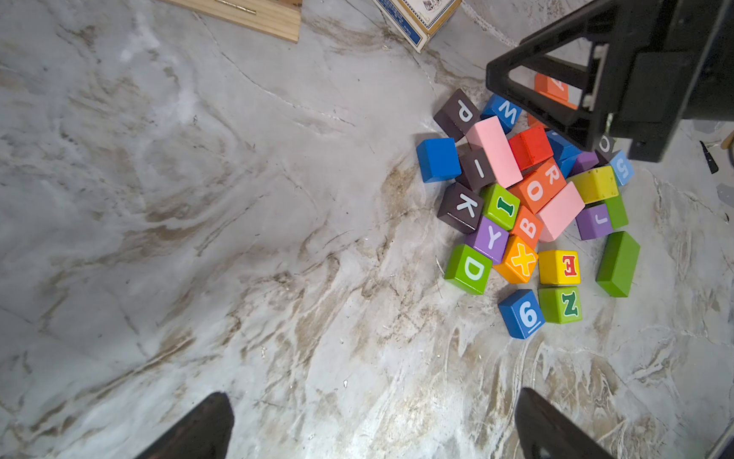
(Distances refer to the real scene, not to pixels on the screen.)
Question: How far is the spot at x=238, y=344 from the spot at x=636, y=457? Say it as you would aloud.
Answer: Thirty-nine centimetres

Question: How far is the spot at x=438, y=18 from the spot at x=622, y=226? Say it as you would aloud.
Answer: Twenty-seven centimetres

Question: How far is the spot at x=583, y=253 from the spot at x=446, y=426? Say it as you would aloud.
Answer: Twenty-one centimetres

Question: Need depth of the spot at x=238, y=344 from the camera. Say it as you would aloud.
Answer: Eighteen centimetres

